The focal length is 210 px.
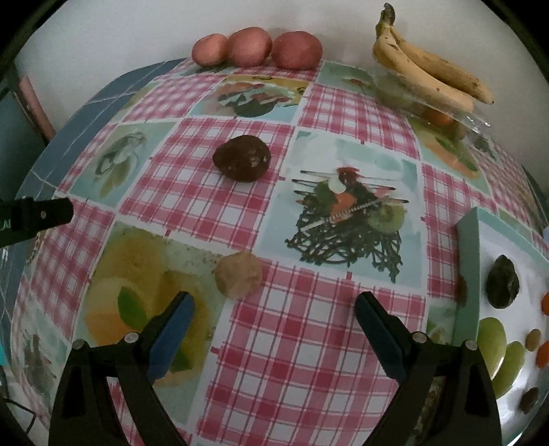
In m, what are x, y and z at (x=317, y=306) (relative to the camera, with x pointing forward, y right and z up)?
(0.116, 0.025, -0.041)

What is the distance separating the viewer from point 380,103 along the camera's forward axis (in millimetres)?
211

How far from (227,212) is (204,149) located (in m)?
0.073

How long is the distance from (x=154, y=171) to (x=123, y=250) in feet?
0.251

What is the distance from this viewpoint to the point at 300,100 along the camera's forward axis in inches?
7.80

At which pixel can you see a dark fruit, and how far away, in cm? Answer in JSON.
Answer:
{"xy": [242, 163], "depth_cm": 13.3}

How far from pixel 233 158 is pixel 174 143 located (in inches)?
3.60

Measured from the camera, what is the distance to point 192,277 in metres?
0.124

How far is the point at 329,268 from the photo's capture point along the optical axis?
0.125 m

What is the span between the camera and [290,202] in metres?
0.145

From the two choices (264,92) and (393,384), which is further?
(264,92)

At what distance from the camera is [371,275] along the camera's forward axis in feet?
0.401

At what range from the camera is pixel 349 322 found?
0.111 meters

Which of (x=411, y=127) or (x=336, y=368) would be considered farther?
(x=411, y=127)

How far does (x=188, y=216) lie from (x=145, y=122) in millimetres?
169

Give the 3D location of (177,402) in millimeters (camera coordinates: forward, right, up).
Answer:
(88, -58, -102)

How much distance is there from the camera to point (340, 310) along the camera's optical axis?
11.4 cm

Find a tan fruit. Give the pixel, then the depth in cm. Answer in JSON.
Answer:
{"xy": [238, 278], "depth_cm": 10.3}

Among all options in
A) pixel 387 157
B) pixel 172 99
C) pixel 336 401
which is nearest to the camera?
pixel 336 401
